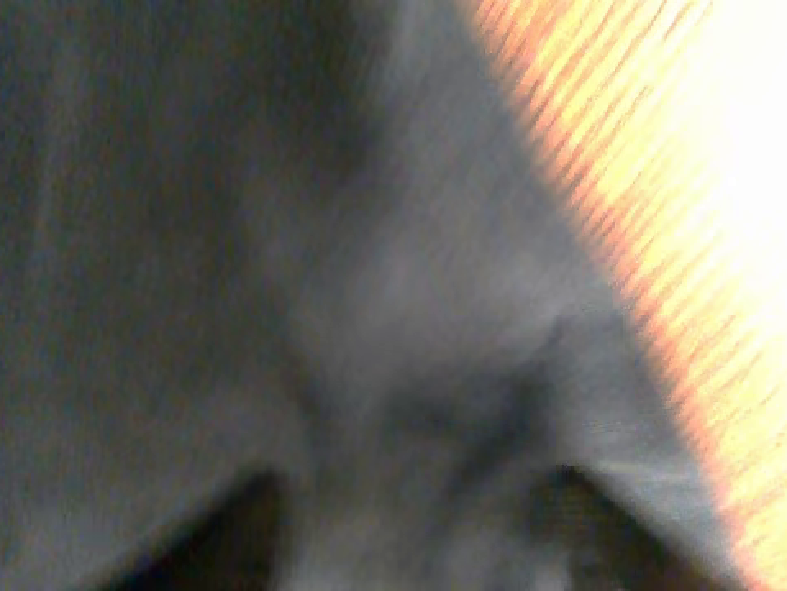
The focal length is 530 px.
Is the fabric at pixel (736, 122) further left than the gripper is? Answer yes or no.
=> no
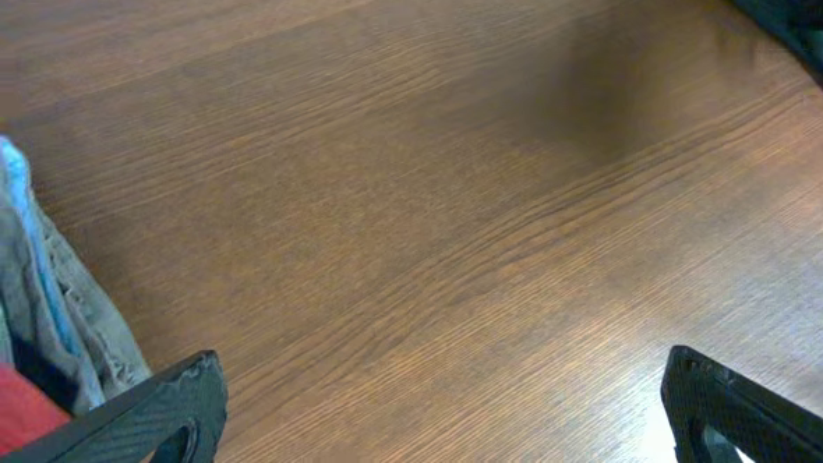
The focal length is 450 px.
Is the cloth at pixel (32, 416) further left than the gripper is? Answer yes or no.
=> yes
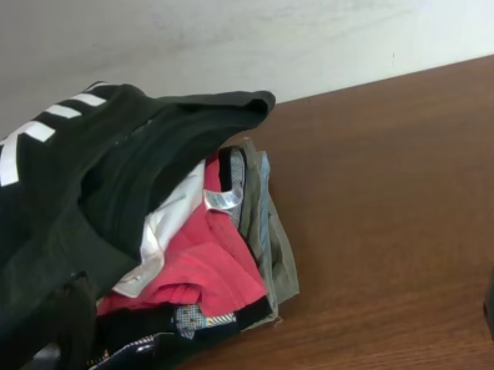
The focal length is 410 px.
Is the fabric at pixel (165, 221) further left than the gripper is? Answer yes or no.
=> yes
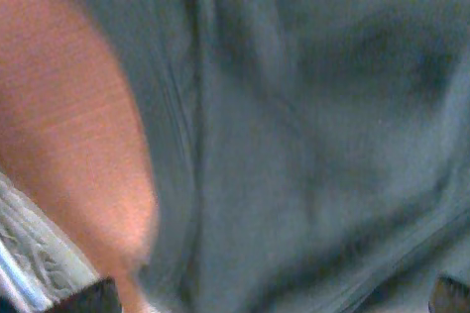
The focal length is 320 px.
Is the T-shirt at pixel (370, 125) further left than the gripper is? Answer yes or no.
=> no
